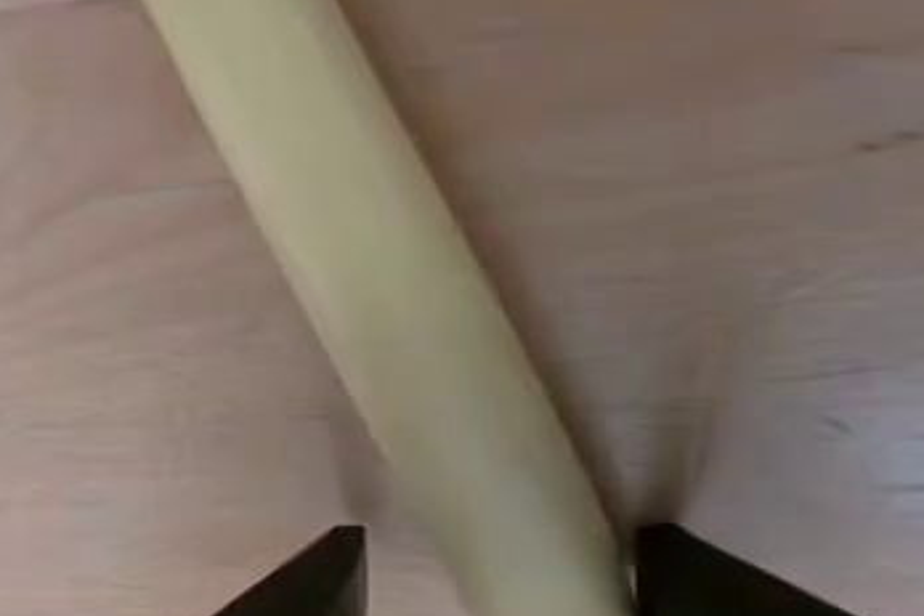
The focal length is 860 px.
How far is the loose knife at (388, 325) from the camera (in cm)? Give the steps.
True span ≈ 1.9 cm
Endpoints: (330, 357), (484, 275)
Span in the image = √((484 - 330)² + (357 - 275)²) = 174 px
Distance from the camera = focal length × true span / span in the image = 860 × 1.9 / 174 = 9.4 cm
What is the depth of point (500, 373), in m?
0.091
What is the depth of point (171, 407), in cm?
10.8
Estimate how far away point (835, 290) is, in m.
0.090
